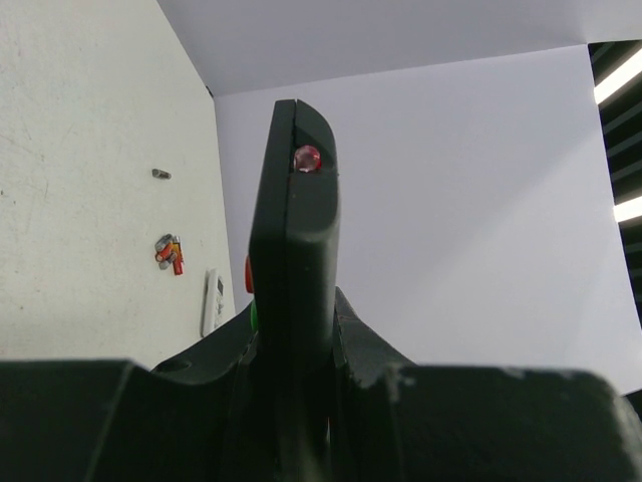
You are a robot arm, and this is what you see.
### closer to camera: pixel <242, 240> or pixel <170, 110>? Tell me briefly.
Pixel <170, 110> is in front.

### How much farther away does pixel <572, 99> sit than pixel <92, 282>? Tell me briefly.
The gap is 0.583 meters.

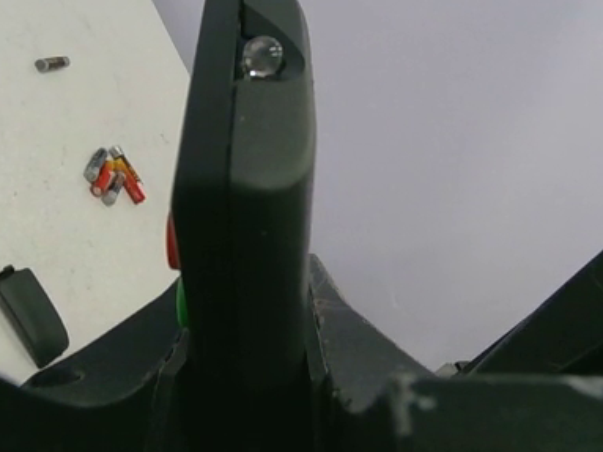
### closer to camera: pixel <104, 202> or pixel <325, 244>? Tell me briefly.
Pixel <104, 202> is in front.

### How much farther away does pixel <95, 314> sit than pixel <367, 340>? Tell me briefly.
The gap is 0.338 meters.

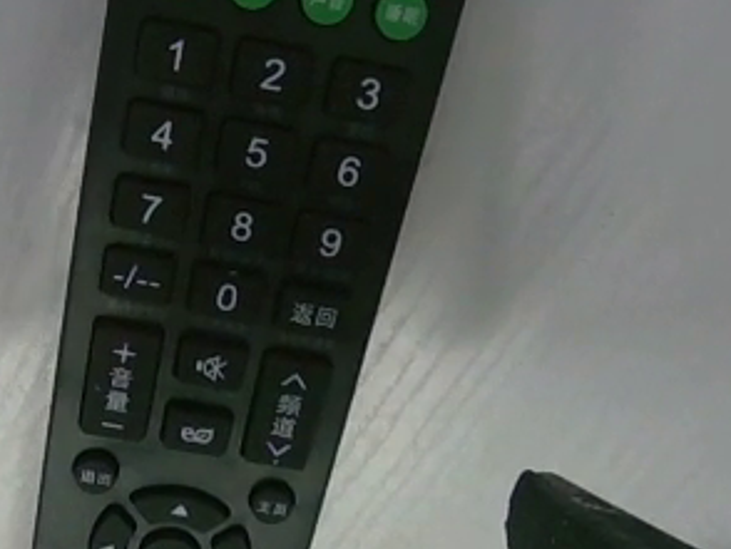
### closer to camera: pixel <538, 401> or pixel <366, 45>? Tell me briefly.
Pixel <366, 45> is in front.

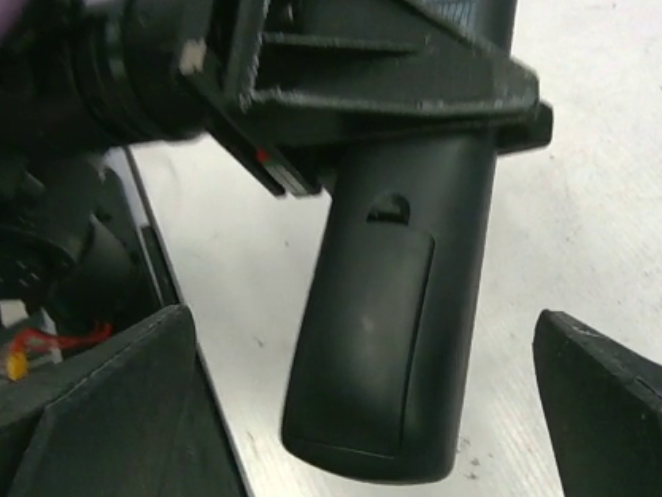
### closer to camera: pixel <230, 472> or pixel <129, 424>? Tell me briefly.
Pixel <129, 424> is in front.

